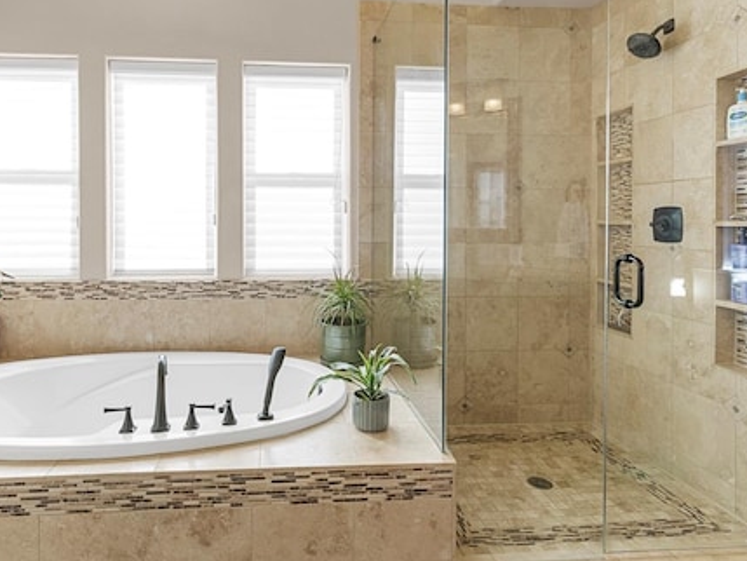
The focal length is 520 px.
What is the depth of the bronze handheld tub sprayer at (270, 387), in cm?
194.7
